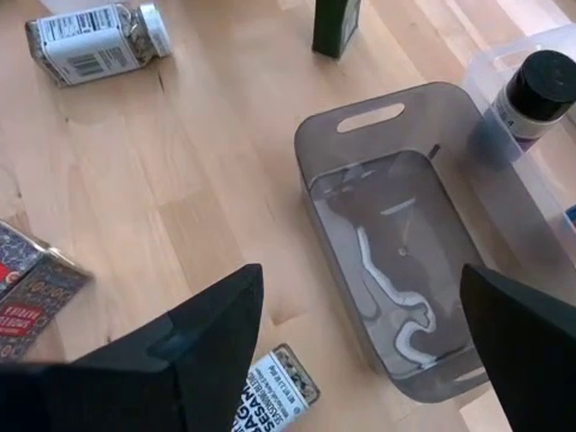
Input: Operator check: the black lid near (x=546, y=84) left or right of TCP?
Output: The black lid near (x=546, y=84)? right.
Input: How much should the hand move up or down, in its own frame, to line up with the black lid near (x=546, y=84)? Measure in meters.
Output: For the arm to point straight at the black lid near (x=546, y=84), its up/down shift in the gripper's frame is 0.049 meters up.
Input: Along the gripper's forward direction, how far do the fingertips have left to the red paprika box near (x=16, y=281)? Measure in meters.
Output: 0.108 meters from the fingertips.
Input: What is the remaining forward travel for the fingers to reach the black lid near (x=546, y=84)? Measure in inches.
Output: 6.9 inches.
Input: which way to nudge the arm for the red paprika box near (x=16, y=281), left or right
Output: I'd say left.
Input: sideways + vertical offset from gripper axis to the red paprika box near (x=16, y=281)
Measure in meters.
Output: It's 0.200 meters left and 0.062 meters down in the gripper's frame.
